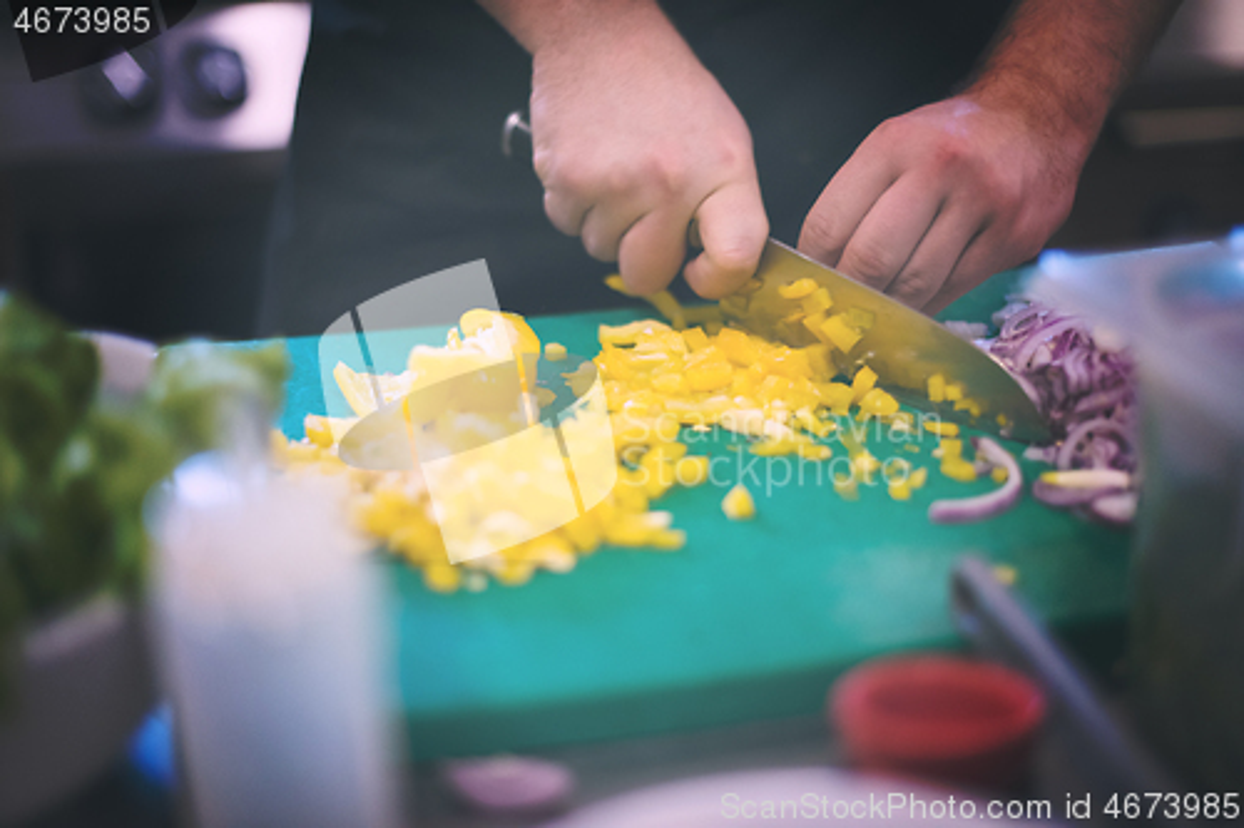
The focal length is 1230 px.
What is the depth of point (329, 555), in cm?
36.3
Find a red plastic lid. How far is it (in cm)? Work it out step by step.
Location: (939, 717)
Edges: (832, 707), (1038, 724)
Size in pixels = sqrt((1038 - 832)^2 + (724 - 707)^2) = 207 px
Physical size ≈ 7.0 cm
Distance = focal length * physical size / size in pixels = 1230 * 7.0 / 207 = 41.6 cm
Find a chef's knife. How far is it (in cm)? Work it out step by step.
Location: (881, 336)
Edges: (503, 138), (1046, 431)
Size in pixels = sqrt((1046 - 503)^2 + (431 - 138)^2) = 617 px
Physical size ≈ 36.4 cm
Distance = focal length * physical size / size in pixels = 1230 * 36.4 / 617 = 72.6 cm
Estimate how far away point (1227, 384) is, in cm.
40.7
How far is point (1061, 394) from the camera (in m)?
0.68
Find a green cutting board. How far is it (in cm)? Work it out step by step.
Location: (707, 598)
Edges: (394, 627), (1125, 545)
Size in pixels = sqrt((1125 - 394)^2 + (627 - 545)^2) = 736 px
Physical size ≈ 31.8 cm
Distance = focal length * physical size / size in pixels = 1230 * 31.8 / 736 = 53.1 cm
